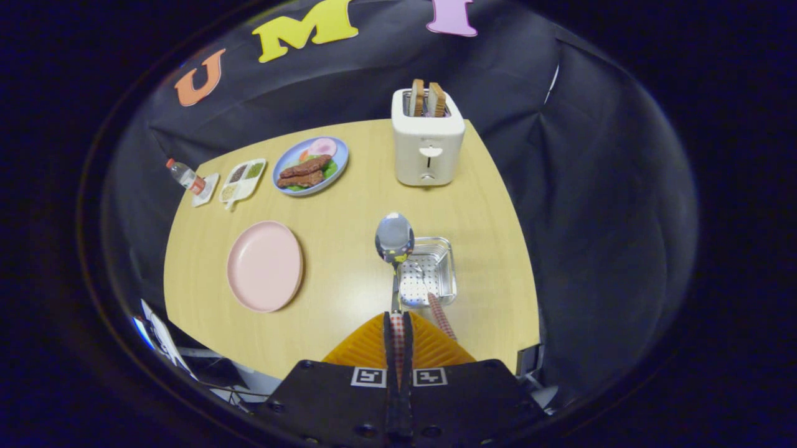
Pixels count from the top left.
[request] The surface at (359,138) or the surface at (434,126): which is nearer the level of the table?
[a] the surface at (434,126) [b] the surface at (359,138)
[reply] [b] the surface at (359,138)
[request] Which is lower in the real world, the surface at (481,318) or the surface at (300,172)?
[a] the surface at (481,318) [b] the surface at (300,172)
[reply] [a] the surface at (481,318)
